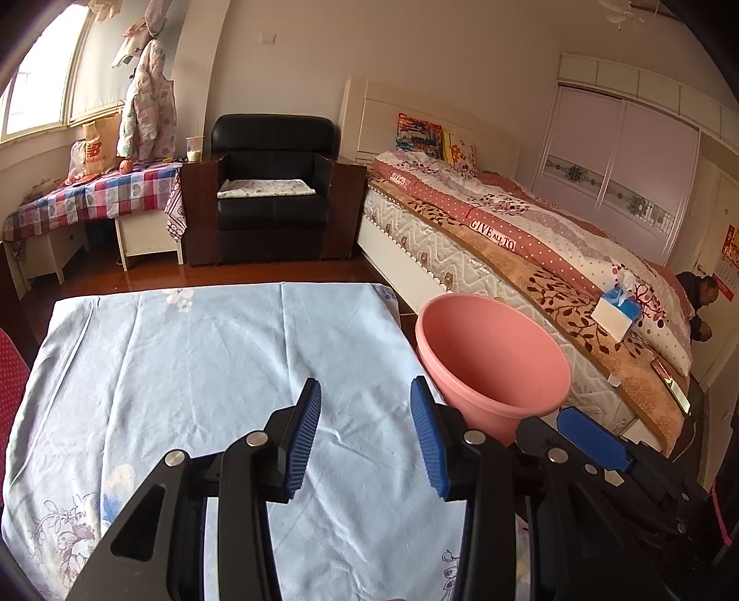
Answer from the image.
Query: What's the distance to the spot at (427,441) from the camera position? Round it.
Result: 0.1 metres
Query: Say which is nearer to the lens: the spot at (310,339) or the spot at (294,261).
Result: the spot at (310,339)
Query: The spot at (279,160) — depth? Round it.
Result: 1.5 metres
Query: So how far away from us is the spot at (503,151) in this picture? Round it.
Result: 2.1 metres
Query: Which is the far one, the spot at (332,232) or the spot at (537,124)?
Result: the spot at (537,124)
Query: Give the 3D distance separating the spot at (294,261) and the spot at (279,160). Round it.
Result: 0.7 metres
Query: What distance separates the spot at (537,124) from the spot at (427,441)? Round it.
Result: 3.4 metres
